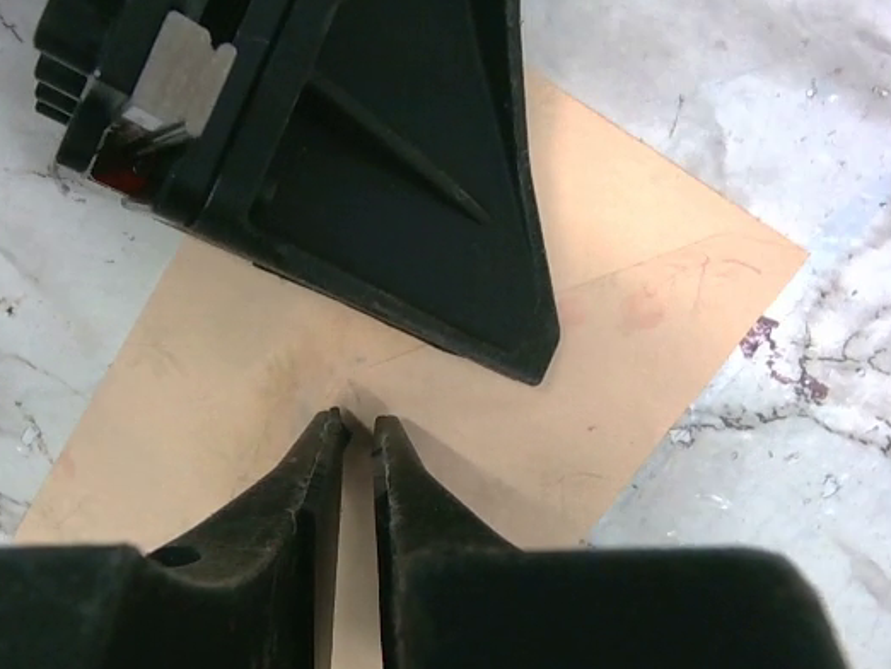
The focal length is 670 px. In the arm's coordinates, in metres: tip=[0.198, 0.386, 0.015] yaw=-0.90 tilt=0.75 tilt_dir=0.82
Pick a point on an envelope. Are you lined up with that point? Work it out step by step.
Envelope: pixel (666, 272)
Going straight down, the gripper lands at: (362, 429)
Error right in the image ≈ 0.066 m
Error up in the image ≈ 0.035 m
Image right, in the arm's axes = (cos(yaw), sin(yaw)) = (cos(-0.90), sin(-0.90)) = (0.622, -0.783)
Image up, in the arm's axes = (-sin(yaw), cos(yaw)) = (0.783, 0.622)
Move = error right * image right + error up * image up = 0.066 * (0.622, -0.783) + 0.035 * (0.783, 0.622) = (0.068, -0.030) m
New position = tip + move = (0.198, 0.386) + (0.068, -0.030) = (0.266, 0.356) m
Length of the move = sqrt(0.068^2 + (-0.030)^2) = 0.074 m
Lined up (within 0.02 m)? 0.074 >= 0.02, so no
